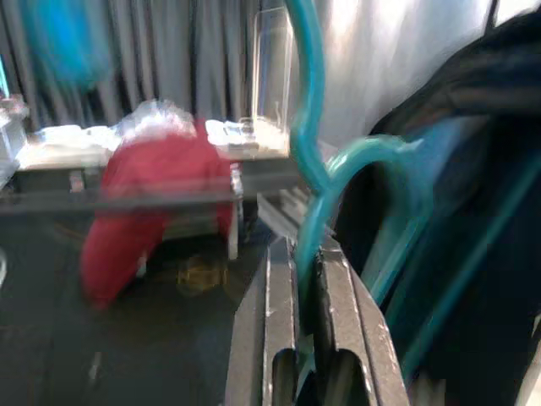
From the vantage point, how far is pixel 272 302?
0.248 feet

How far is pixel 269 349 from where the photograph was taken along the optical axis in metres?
0.064

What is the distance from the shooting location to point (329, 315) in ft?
0.241

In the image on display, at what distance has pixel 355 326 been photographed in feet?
0.233

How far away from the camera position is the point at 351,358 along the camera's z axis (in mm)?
67

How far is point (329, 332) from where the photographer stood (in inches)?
2.83

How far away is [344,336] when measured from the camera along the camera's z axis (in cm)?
6.9
